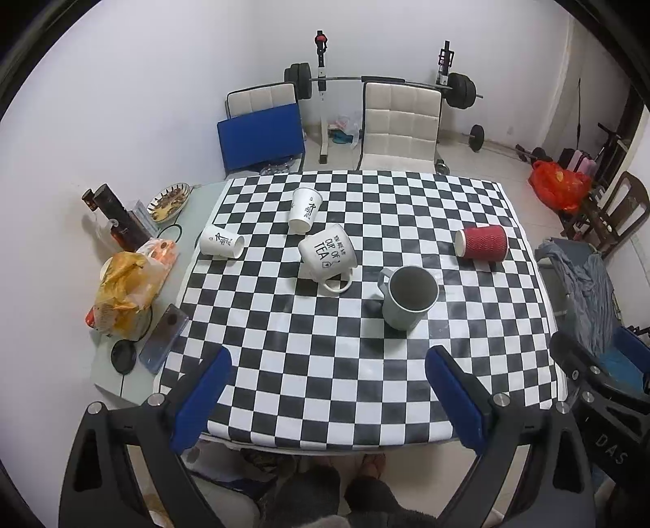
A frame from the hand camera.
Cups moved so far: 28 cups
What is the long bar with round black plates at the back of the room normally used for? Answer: Lifting weights for exercise
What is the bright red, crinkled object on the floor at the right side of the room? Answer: It looks like a red plastic bag.
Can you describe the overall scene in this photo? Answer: A table with a black and white checkered top holds several cups and mugs, some of them lying on their sides. Chairs stand around it, and there is weightlifting equipment near the back wall. Dark gripper arms with blue pads reach in from the bottom of the view.
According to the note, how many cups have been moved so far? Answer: 28 cups
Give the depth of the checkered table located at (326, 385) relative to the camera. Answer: Approx. 0.454 m
